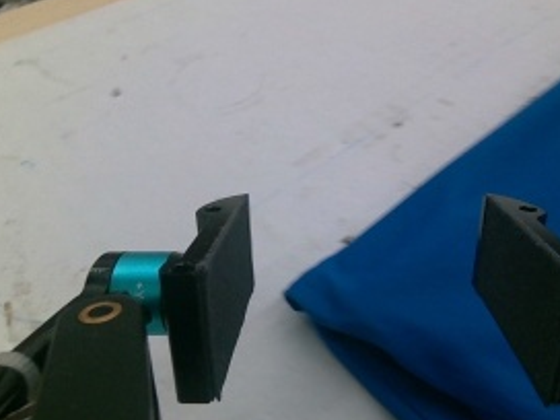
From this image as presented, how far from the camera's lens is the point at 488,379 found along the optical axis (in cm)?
12.1

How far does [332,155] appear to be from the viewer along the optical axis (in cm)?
21.0

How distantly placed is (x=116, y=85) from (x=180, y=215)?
0.10 metres

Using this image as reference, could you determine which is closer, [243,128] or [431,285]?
[431,285]

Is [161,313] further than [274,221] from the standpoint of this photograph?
No

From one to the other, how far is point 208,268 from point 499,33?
10.47 inches

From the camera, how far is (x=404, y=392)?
131 millimetres

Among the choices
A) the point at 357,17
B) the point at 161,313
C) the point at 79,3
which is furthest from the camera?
the point at 79,3

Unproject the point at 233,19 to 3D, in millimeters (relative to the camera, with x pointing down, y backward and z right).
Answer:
(-122, -293, -29)

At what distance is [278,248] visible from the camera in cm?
18.0

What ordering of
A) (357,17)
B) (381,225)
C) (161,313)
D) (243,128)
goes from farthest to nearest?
(357,17) → (243,128) → (381,225) → (161,313)

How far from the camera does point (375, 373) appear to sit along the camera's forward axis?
0.14 meters

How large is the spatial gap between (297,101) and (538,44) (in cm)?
15.3

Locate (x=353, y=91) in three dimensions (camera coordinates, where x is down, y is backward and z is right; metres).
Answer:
(-0.063, -0.239, 0.040)

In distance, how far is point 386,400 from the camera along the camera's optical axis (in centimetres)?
13.8

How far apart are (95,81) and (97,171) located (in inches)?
2.84

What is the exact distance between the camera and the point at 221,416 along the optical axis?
14.1 centimetres

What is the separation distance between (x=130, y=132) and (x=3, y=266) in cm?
8.3

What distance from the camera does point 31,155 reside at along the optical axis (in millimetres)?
226

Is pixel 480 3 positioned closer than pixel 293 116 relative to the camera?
No

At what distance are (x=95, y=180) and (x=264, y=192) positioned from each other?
7.8 centimetres

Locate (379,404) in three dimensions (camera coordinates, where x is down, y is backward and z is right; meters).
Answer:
(0.062, -0.139, 0.032)

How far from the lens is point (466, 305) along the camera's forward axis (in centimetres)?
15.0
